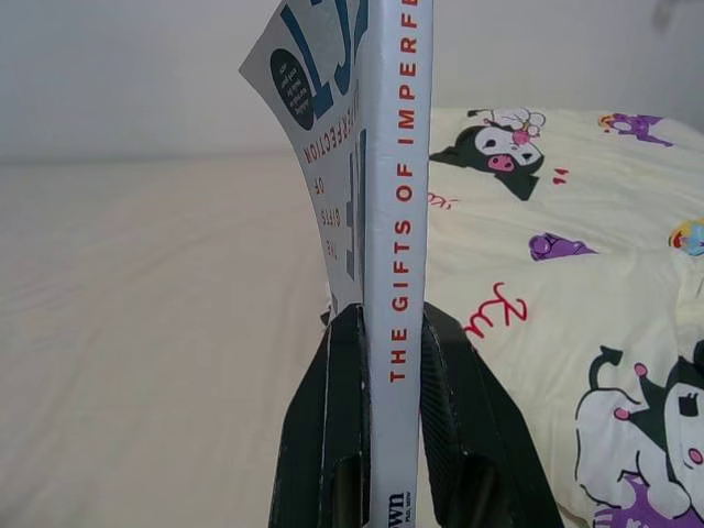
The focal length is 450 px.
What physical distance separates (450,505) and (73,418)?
21.76 inches

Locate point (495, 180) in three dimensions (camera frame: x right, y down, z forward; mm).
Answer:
(237, -129, 721)

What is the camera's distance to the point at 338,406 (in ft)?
0.235

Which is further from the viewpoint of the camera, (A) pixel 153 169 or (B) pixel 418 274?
(A) pixel 153 169

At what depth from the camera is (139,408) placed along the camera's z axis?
1.644ft

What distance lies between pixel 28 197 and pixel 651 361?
1045mm

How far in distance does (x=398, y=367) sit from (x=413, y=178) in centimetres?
3.7

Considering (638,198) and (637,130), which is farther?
(637,130)

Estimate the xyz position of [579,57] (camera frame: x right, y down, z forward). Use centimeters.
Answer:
(43.6, -38.5, 83.7)

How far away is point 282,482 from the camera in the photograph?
0.063 metres

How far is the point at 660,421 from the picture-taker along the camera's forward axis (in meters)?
0.360

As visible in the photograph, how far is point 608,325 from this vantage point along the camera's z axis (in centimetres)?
42.0

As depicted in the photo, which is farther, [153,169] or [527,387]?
[153,169]

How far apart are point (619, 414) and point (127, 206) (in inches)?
32.53

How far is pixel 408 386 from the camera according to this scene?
0.288 feet

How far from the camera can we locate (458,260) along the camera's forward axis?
0.570 meters

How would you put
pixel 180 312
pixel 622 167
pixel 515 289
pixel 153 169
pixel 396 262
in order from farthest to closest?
pixel 153 169
pixel 622 167
pixel 180 312
pixel 515 289
pixel 396 262

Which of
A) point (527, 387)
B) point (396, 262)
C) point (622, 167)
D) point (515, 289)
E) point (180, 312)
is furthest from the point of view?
point (622, 167)

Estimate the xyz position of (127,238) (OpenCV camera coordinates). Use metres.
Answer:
(-0.389, -0.038, 0.775)

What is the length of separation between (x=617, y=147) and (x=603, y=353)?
49.9cm

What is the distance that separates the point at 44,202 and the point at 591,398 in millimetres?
957

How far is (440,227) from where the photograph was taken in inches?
24.97

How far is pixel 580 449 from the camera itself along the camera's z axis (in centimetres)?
37.8
